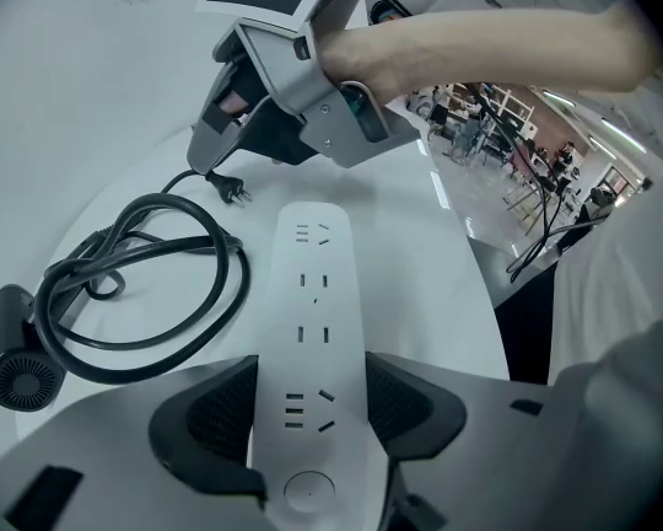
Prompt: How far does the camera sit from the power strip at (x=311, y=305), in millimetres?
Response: The power strip at (x=311, y=305) sits about 111 millimetres away.

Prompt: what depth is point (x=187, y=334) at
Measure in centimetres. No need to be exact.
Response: That's 10 centimetres.

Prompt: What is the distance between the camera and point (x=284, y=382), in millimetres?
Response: Roughly 92 millimetres from the viewpoint.

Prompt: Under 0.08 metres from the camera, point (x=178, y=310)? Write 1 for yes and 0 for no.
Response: 0

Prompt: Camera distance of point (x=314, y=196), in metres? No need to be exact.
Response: That's 0.19 metres.

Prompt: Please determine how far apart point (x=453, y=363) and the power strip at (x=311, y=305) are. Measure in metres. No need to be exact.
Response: I get 0.12 metres.

